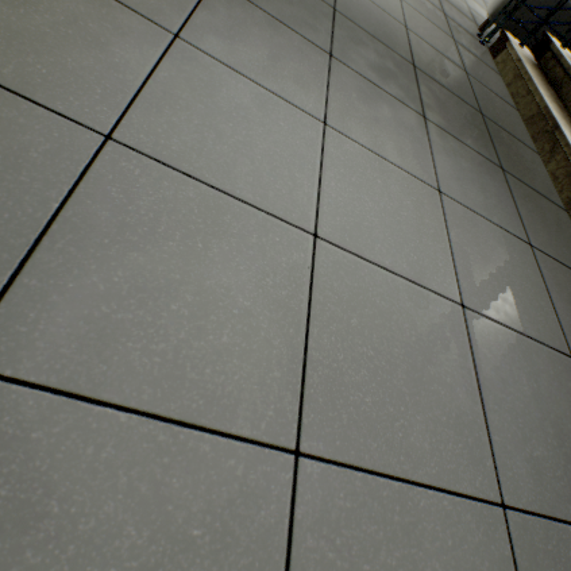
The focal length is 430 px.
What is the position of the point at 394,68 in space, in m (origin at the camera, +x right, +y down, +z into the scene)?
(0.53, -1.05, 1.93)

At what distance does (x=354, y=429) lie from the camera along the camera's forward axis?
84 cm

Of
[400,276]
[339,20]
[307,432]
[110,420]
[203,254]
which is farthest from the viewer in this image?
[339,20]

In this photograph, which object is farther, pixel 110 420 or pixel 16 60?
pixel 16 60

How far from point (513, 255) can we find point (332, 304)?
961 mm

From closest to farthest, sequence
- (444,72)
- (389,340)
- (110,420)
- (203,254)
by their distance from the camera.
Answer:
1. (110,420)
2. (203,254)
3. (389,340)
4. (444,72)

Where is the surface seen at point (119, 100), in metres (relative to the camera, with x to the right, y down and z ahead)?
(-0.36, -0.41, 0.95)

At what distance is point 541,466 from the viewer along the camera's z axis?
3.44 ft

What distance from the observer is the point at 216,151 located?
102 centimetres

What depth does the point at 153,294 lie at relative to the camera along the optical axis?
77 cm

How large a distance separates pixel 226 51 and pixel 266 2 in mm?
523

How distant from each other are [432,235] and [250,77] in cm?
75

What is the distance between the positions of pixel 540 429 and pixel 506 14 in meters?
3.35

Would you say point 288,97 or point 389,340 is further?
point 288,97

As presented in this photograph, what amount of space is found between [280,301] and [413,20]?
2.54m

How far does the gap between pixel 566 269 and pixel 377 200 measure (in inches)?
40.9

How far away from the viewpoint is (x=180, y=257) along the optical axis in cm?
83

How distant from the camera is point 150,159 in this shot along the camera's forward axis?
91 centimetres

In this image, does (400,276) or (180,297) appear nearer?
(180,297)

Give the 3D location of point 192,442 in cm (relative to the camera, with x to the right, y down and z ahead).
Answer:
(-13, 23, 69)

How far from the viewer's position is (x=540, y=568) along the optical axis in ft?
2.93

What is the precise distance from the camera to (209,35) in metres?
1.26

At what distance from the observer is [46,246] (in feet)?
2.36
